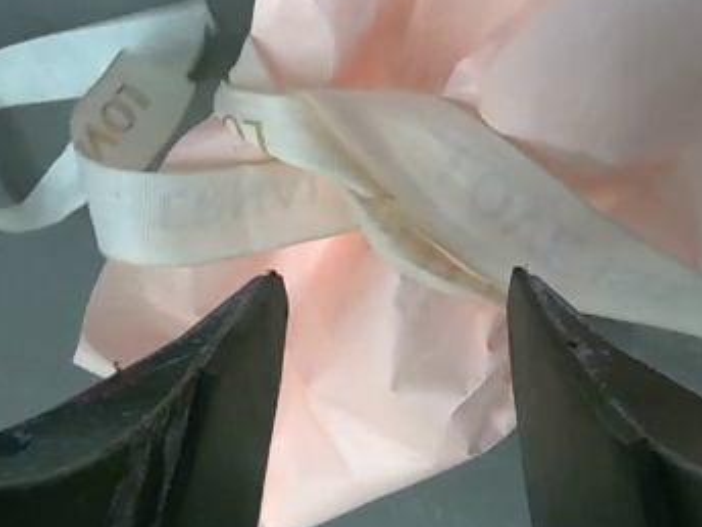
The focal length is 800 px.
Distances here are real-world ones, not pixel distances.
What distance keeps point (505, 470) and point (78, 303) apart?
0.645 ft

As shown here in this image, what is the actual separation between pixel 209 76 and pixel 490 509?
17.1 centimetres

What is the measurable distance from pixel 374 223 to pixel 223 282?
0.192 feet

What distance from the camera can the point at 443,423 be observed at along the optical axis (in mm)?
204

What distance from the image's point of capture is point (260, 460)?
0.128m

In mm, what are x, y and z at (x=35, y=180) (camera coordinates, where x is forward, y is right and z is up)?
(345, -132, 35)

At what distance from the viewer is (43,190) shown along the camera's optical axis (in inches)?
11.95

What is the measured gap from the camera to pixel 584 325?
4.53 inches

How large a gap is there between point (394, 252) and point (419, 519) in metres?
0.137

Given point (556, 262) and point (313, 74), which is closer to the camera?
point (556, 262)

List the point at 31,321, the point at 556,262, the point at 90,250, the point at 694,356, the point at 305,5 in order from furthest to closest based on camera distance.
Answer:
1. the point at 31,321
2. the point at 90,250
3. the point at 694,356
4. the point at 305,5
5. the point at 556,262

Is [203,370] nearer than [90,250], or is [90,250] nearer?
[203,370]

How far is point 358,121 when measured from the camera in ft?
0.558

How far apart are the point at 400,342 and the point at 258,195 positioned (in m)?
0.049

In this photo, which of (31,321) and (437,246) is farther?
(31,321)

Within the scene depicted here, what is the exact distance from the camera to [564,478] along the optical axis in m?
0.099

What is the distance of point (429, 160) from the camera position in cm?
16.7

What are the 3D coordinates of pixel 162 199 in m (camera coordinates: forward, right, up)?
(0.192, -0.044, 0.015)

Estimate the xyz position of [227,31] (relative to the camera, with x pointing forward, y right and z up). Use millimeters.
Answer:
(265, -41, 77)

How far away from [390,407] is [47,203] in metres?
0.169

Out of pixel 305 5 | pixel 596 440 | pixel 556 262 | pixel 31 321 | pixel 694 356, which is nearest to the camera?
pixel 596 440

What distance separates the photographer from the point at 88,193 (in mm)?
200

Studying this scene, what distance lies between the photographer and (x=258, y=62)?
0.190 metres
